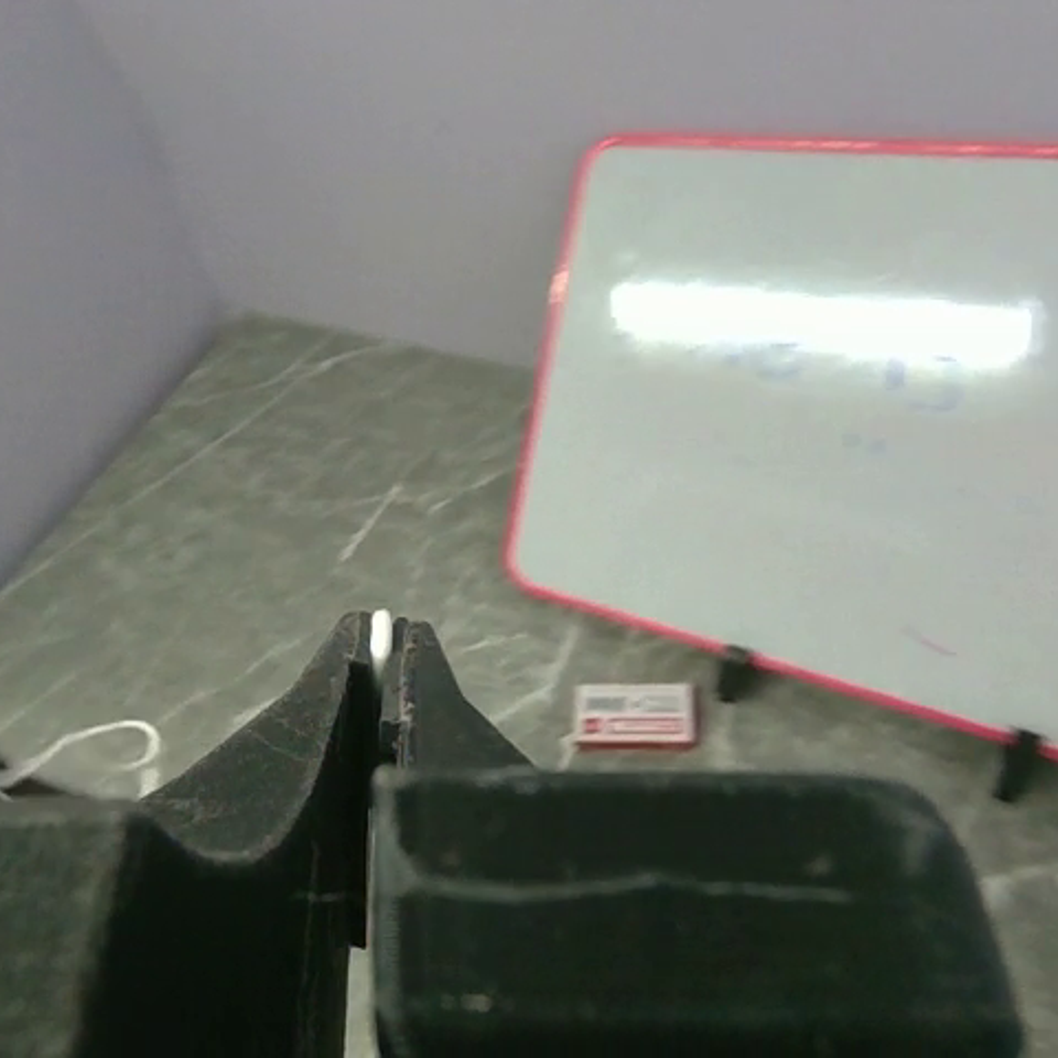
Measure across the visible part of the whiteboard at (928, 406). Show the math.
Real size ≈ 30.1 cm
Endpoints: (921, 713), (934, 146)
Size in pixels = √((934 - 921)² + (713 - 146)²) = 567 px
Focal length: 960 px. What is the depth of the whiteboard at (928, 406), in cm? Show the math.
Depth = focal length × real size / size in pixels = 960 × 30.1 / 567 = 51.0 cm
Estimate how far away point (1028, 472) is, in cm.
48.4
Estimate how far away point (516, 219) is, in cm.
69.1
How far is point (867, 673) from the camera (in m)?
0.53
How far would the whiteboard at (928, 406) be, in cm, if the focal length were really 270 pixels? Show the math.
Depth = focal length × real size / size in pixels = 270 × 30.1 / 567 = 14.3 cm
